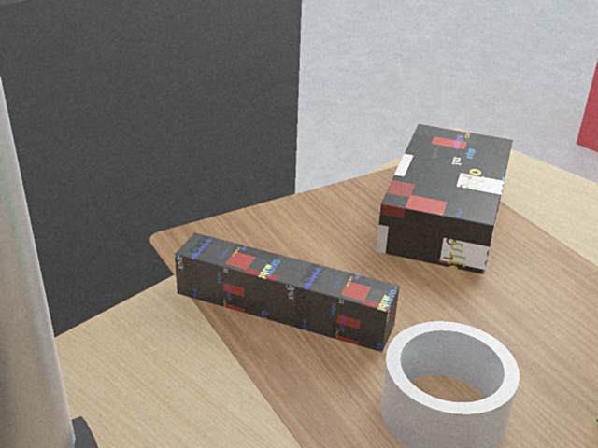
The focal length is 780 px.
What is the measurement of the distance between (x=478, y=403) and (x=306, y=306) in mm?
174

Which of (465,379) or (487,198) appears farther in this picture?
(487,198)

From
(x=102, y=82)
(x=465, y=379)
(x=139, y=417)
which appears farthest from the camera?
(x=102, y=82)

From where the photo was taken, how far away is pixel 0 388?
0.346 metres

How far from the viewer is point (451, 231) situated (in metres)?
0.733

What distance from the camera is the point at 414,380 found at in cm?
62.6

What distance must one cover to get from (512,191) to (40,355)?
0.645 metres

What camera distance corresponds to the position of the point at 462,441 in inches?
21.58

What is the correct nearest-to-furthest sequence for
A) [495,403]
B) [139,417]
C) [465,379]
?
[495,403] → [139,417] → [465,379]

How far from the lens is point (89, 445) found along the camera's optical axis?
39.6 centimetres

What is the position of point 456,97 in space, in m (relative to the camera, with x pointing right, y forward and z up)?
(0.628, 3.131, 0.505)

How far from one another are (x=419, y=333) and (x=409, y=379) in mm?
46

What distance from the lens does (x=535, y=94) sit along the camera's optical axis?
10.431ft

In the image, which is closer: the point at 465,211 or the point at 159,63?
the point at 465,211

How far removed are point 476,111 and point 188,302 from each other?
2507mm

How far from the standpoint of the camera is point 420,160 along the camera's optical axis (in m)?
0.815

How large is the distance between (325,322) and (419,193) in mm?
177

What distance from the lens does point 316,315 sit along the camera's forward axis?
2.157 ft

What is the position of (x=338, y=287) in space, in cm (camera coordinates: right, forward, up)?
(3.3, 65.0, -5.2)

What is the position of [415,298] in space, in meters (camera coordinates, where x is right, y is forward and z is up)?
(0.106, 0.714, -0.068)

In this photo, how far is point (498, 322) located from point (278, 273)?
19.9cm

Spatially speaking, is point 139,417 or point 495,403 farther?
point 139,417

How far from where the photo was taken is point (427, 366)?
0.624m
